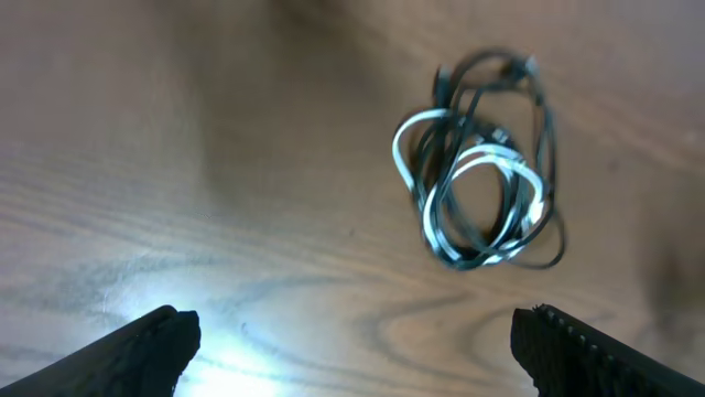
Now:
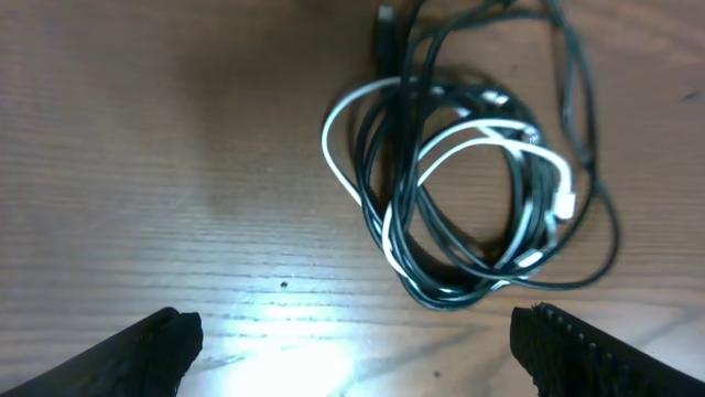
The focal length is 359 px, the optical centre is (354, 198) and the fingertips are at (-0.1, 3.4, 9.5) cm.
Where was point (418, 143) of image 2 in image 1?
[456, 153]
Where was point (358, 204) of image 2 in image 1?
[408, 189]
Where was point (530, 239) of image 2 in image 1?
[511, 233]
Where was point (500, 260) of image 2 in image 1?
[492, 243]
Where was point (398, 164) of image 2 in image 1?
[441, 164]
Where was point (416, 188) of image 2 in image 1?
[450, 182]
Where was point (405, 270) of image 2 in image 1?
[435, 236]
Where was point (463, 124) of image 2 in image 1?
[481, 146]
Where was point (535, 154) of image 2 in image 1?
[521, 175]
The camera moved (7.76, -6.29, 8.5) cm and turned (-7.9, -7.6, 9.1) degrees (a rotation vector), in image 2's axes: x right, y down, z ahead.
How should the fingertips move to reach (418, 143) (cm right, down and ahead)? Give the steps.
Same point in image 1: (456, 153)
Lens distortion: small
With the camera's turn undone = (456, 153) rotated by (7.9, 7.6, -9.1) degrees = (500, 77)
Shift in x = 500 - 418 = 82 px
Pixels from centre = 500 - 354 = 146 px
Depth = (focal length * move right - pixels from centre * move ahead) / shift = (359 * 7.76 - 146 * 8.5) / 82 = (2785.84 - 1241) / 82 = 1544.84 / 82 = 18.8 cm
Right of the camera = (x - centre x) * depth / focal length = (418 - 354) * 18.8 / 359 = 3.4 cm
Down from the camera = (y - centre y) * depth / focal length = (143 - 198) * 18.8 / 359 = -2.9 cm
From the fingertips = (right, down, depth) - fingertips = (3.4, -2.9, 18.8) - (-0.1, 3.4, 9.5) = (3.5, -6.3, 9.3) cm
If I closed now, would that point be between the fingertips? no
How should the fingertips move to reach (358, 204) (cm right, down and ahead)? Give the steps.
Same point in image 1: (408, 189)
Lens distortion: small
With the camera's turn undone = (408, 189) rotated by (7.9, 7.6, -9.1) degrees = (453, 125)
Shift in x = 453 - 358 = 95 px
Pixels from centre = 453 - 354 = 99 px
Depth = (focal length * move right - pixels from centre * move ahead) / shift = (359 * 7.76 - 99 * 8.5) / 95 = (2785.84 - 841.5) / 95 = 1944.34 / 95 = 20.5 cm
Right of the camera = (x - centre x) * depth / focal length = (358 - 354) * 20.5 / 359 = 0.2 cm
Down from the camera = (y - centre y) * depth / focal length = (204 - 198) * 20.5 / 359 = 0.3 cm
From the fingertips = (right, down, depth) - fingertips = (0.2, 0.3, 20.5) - (-0.1, 3.4, 9.5) = (0.3, -3.1, 11.0) cm
If I closed now, would that point be between the fingertips? no
